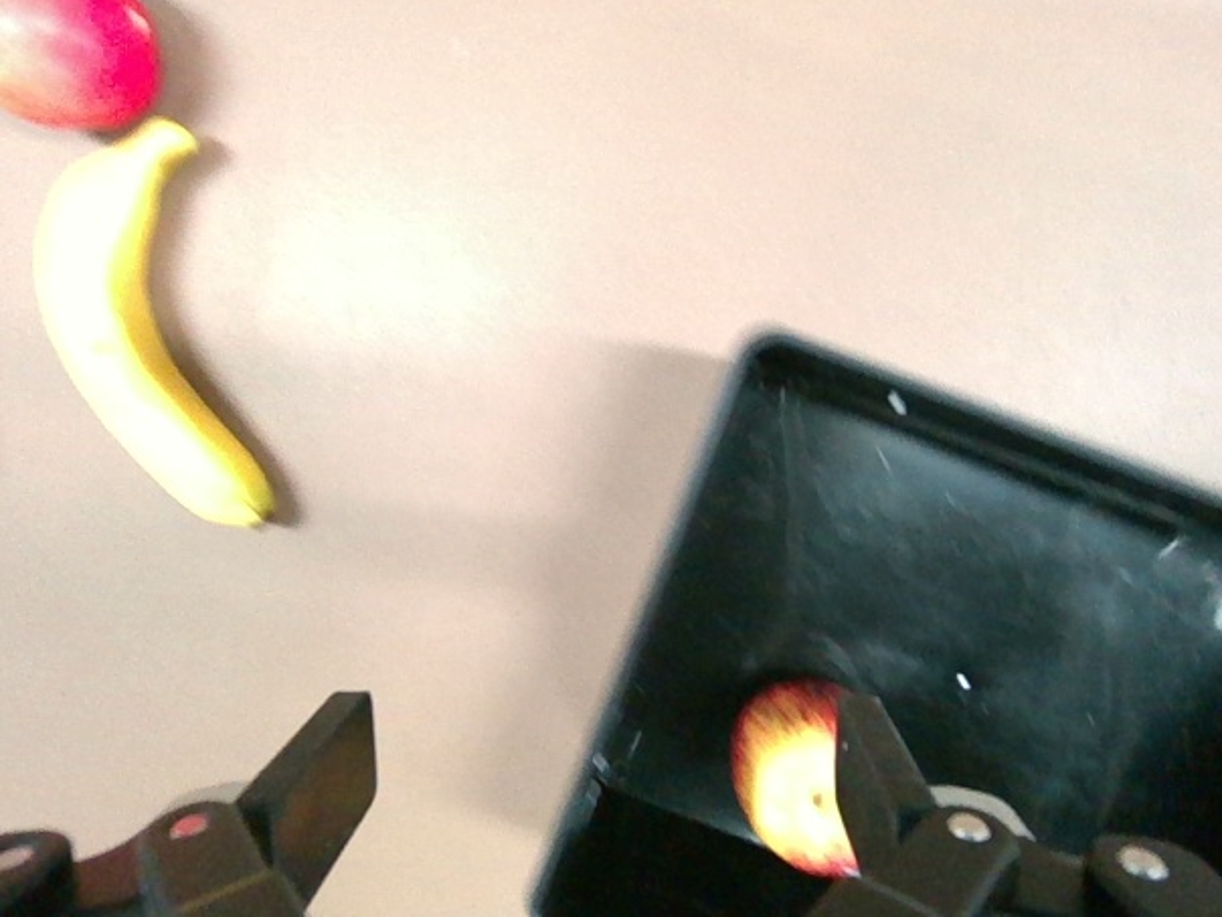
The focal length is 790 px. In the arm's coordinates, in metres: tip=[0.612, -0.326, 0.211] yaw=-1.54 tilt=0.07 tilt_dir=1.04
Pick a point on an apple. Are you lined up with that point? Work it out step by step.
Apple: at (783, 735)
Where the gripper would land: (647, 594)
Offset right in the picture ≈ 0.052 m
Offset up in the picture ≈ -0.070 m
Picture right, in the arm's axes = (cos(yaw), sin(yaw)) = (cos(-1.54), sin(-1.54)) = (0.031, -1.000)
Picture up, in the arm's axes = (-sin(yaw), cos(yaw)) = (1.000, 0.031)
Move = offset right · picture right + offset up · picture up = 0.052 · (0.031, -1.000) + (-0.070) · (1.000, 0.031) = (-0.068, -0.054) m
New position = tip + move = (0.612, -0.326) + (-0.068, -0.054) = (0.544, -0.380) m
Length of the move = √((-0.068)² + (-0.054)²) = 0.087 m
Lined up (within 0.02 m)? 0.087 ≥ 0.02, so no
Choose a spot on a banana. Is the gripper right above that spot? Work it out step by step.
Banana: at (102, 207)
Where the gripper would land: (647, 594)
Offset right in the picture ≈ -0.253 m
Offset up in the picture ≈ 0.165 m
Picture right, in the arm's axes = (cos(yaw), sin(yaw)) = (cos(-1.54), sin(-1.54)) = (0.031, -1.000)
Picture up, in the arm's axes = (-sin(yaw), cos(yaw)) = (1.000, 0.031)
Move = offset right · picture right + offset up · picture up = -0.253 · (0.031, -1.000) + 0.165 · (1.000, 0.031) = (0.157, 0.258) m
New position = tip + move = (0.612, -0.326) + (0.157, 0.258) = (0.769, -0.068) m
Length of the move = √(0.157² + 0.258²) = 0.302 m
Lined up (within 0.02 m)? 0.302 ≥ 0.02, so no
